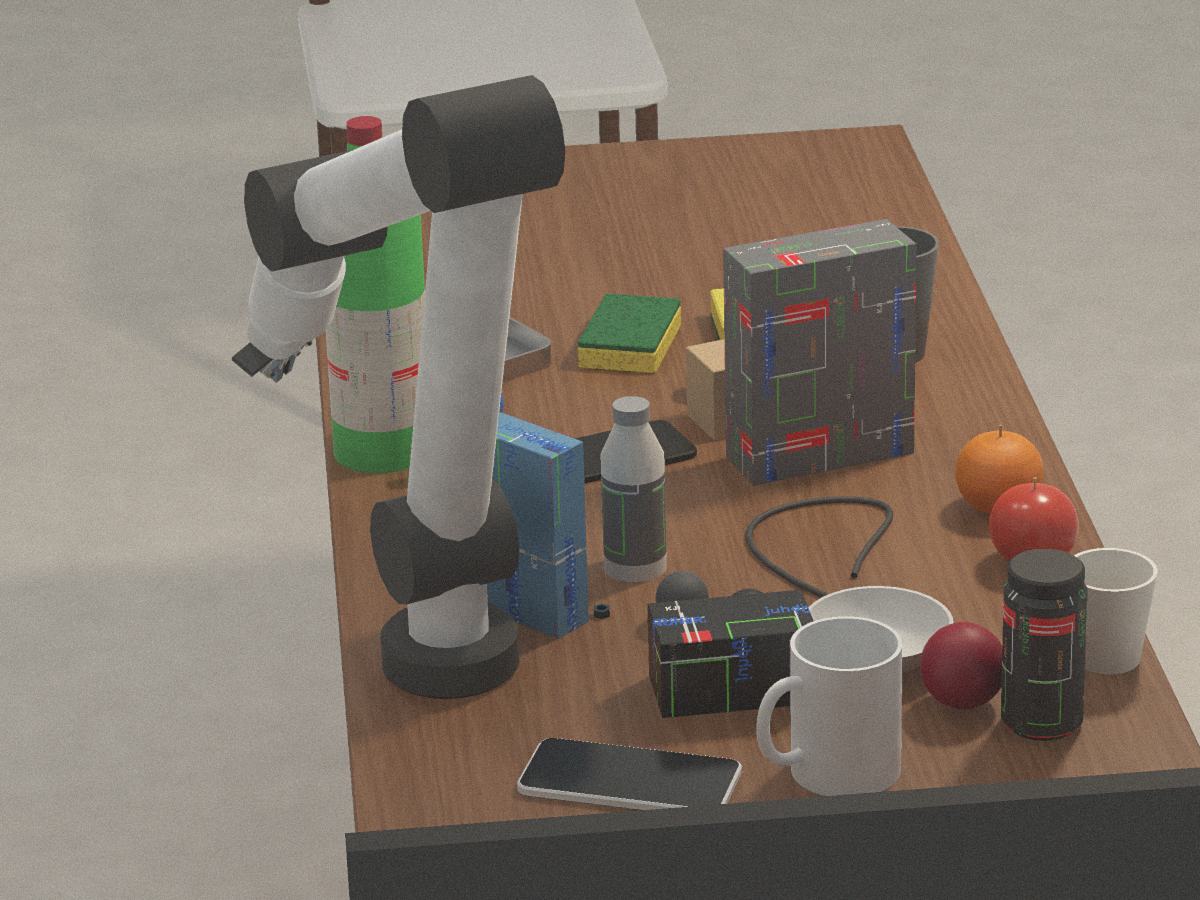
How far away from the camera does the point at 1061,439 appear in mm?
4756

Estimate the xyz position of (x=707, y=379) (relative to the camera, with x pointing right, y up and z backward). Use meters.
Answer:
(0.095, 0.062, -3.305)

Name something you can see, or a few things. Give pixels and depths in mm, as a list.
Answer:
- box (722, 650): 2868 mm
- ball (962, 665): 2848 mm

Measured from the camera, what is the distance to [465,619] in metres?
2.918

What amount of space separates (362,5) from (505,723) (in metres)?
2.203

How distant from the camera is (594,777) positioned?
9.175 ft

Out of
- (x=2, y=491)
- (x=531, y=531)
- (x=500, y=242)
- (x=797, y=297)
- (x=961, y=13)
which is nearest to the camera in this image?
(x=500, y=242)

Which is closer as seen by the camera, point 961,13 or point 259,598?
point 259,598

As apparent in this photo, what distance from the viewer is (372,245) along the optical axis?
300.6cm

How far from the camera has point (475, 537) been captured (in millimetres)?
2885

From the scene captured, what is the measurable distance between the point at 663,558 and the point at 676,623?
21.2 centimetres

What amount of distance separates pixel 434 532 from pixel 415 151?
1.124 feet

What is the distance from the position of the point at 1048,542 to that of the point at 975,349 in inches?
18.02

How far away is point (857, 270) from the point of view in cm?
318.8

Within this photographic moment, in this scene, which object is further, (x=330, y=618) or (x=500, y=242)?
(x=330, y=618)

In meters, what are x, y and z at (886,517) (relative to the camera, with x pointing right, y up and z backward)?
(0.242, -0.057, -3.169)

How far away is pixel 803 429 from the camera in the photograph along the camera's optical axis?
127.32 inches

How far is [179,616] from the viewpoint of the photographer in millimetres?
4400
